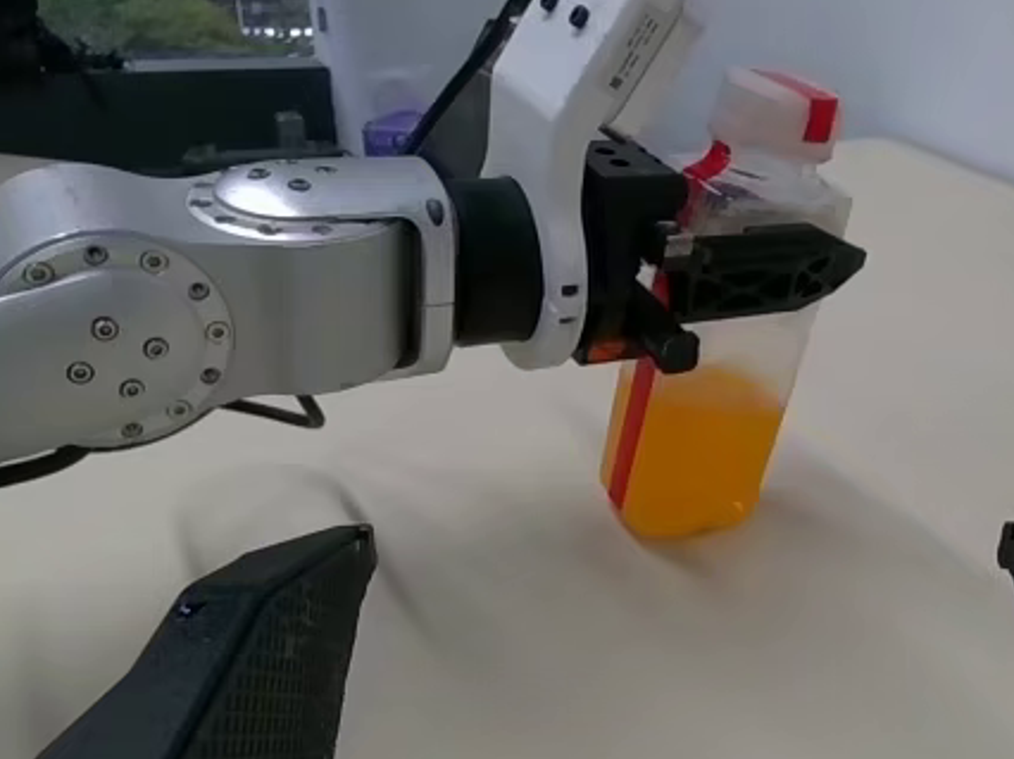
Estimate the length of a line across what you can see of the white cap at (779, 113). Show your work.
Physical span: about 3.8 cm
Endpoints: (718, 101), (839, 125)
Apparent span = sqrt((839 - 718)^2 + (125 - 101)^2) = 123 px
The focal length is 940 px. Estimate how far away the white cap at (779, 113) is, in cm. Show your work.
Distance = focal length * physical span / apparent span = 940 * 3.8 / 123 = 29.0 cm
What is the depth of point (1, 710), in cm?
29.6
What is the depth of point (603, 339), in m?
0.291
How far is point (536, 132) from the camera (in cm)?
25.6
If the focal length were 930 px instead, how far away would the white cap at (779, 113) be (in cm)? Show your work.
Distance = focal length * physical span / apparent span = 930 * 3.8 / 123 = 28.7 cm
